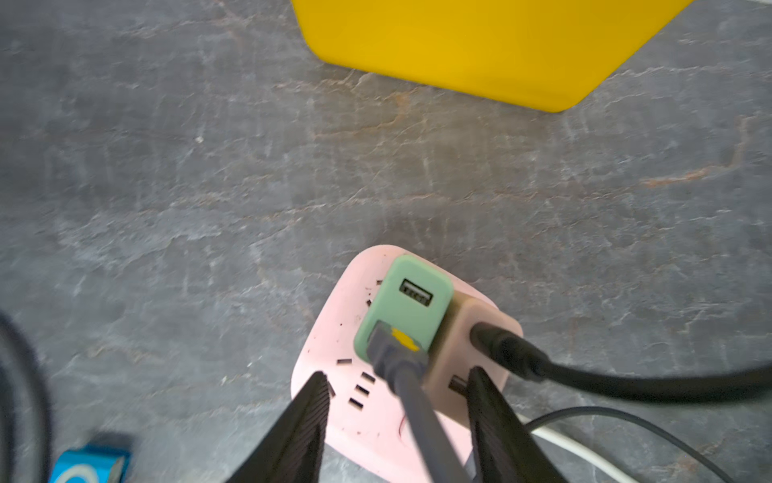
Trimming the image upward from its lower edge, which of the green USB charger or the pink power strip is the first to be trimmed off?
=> the pink power strip
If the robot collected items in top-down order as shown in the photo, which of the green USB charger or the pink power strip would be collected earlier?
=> the green USB charger
